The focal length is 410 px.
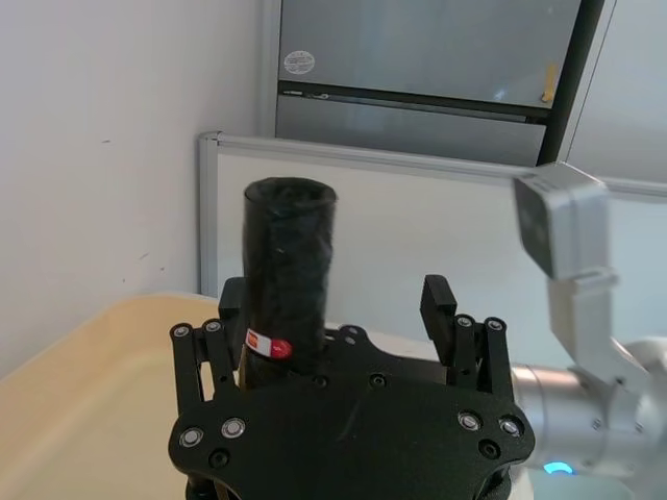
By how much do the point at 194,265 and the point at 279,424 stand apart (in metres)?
0.685

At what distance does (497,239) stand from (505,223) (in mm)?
29

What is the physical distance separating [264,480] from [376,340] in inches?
18.85

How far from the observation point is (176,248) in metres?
0.673

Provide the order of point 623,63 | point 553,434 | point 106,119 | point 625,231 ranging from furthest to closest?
1. point 623,63
2. point 625,231
3. point 106,119
4. point 553,434

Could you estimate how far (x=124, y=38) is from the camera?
0.480 metres

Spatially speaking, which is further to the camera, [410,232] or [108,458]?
[410,232]

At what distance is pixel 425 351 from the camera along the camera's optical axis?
21.40 inches

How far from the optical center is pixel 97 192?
0.475 metres

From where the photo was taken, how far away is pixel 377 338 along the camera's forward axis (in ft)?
1.846

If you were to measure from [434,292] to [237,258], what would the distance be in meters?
0.616

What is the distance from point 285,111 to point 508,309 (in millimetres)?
621

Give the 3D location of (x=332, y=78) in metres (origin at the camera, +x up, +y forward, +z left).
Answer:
(0.378, 0.880, 0.003)

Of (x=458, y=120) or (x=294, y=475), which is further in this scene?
(x=458, y=120)

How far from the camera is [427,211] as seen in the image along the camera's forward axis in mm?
680

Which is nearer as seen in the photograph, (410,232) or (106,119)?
(106,119)

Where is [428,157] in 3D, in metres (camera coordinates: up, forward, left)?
(0.155, 0.657, -0.151)

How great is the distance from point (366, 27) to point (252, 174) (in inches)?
16.39

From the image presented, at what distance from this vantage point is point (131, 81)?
1.657 ft

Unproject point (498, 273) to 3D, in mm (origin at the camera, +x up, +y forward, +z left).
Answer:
(-32, 706, -283)

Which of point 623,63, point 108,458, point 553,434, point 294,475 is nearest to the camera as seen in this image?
point 294,475

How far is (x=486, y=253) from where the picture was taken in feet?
2.282

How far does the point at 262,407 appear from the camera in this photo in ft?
0.351
